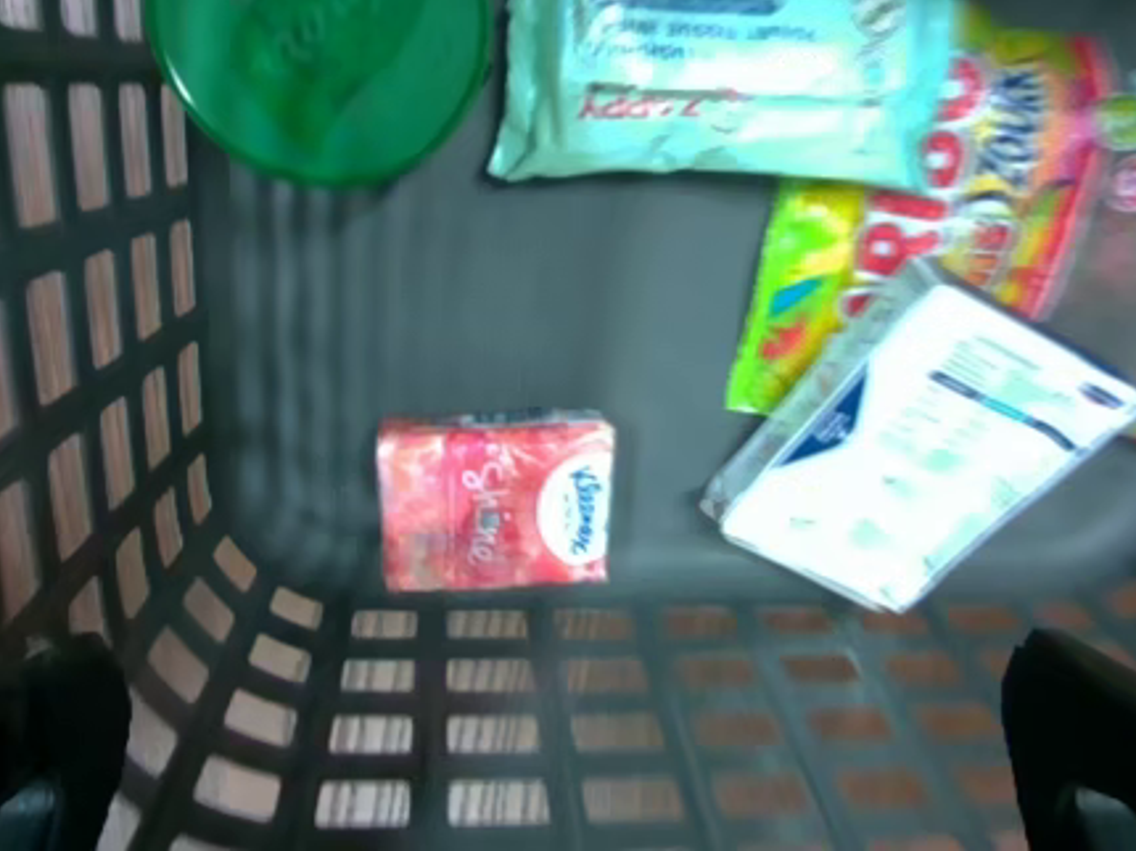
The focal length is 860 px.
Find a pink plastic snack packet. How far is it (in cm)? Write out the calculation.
Pixel: (495, 479)
Edge pixels: (380, 507), (610, 496)
Size in the image = sqrt((610 - 380)**2 + (507 - 496)**2) = 230 px
Physical size ~ 7.3 cm
Distance = focal length * physical size / size in the image = 860 * 7.3 / 230 = 27.3 cm
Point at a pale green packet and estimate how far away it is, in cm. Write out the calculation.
Pixel: (735, 30)
Edge pixels: (511, 44), (952, 44)
Size in the image = 952 - 511 = 441 px
Physical size ~ 12.1 cm
Distance = focal length * physical size / size in the image = 860 * 12.1 / 441 = 23.6 cm
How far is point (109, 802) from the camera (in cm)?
9.1
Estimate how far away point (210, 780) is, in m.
0.209
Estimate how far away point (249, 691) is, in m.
0.236
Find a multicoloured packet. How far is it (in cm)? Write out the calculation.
Pixel: (1005, 149)
Edge pixels: (784, 189), (1067, 267)
Size in the image = sqrt((1067 - 784)**2 + (267 - 189)**2) = 294 px
Physical size ~ 9.0 cm
Distance = focal length * physical size / size in the image = 860 * 9.0 / 294 = 26.3 cm
